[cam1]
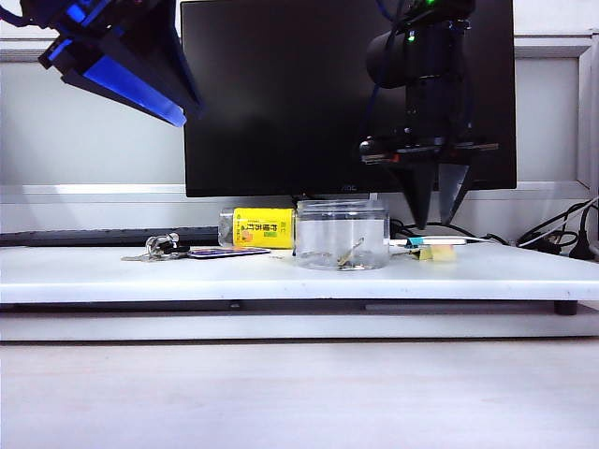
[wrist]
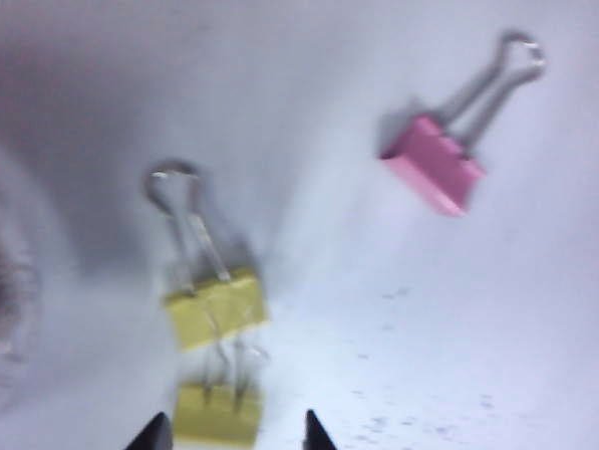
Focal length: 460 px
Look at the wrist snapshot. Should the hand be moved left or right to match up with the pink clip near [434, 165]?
right
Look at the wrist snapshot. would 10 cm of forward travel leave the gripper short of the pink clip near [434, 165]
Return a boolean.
False
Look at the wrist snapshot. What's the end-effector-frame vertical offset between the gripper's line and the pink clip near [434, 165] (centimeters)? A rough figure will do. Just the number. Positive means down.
-3
